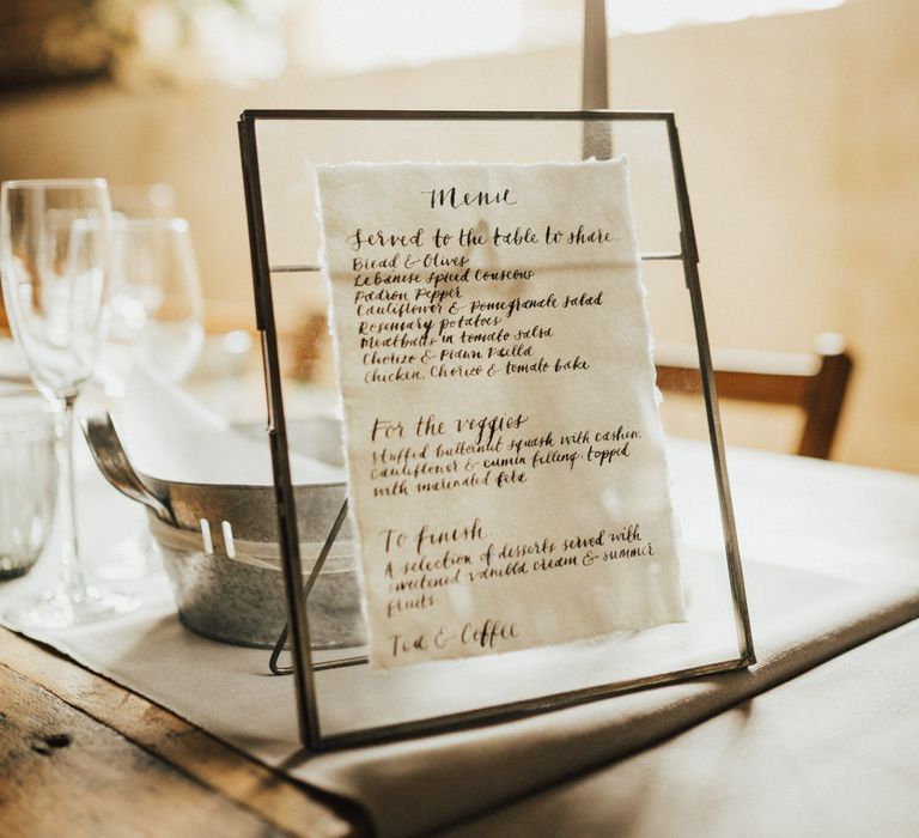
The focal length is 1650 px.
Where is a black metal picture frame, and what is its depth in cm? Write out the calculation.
Location: (281, 436)
Edges: (434, 115), (473, 723)
Span in pixels = √((473 − 434)² + (723 − 115)²) = 609 px
Physical span ≈ 22.6 cm
Depth = focal length × physical span / span in pixels = 1650 × 22.6 / 609 = 61.2 cm
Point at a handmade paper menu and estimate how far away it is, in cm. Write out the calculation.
Location: (497, 406)
Edges: (461, 165), (533, 643)
Span in pixels = √((533 − 461)² + (643 − 165)²) = 483 px
Physical span ≈ 18.6 cm
Depth = focal length × physical span / span in pixels = 1650 × 18.6 / 483 = 63.5 cm
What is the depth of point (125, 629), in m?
0.72
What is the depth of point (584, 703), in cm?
62.6
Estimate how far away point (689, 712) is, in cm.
62.8
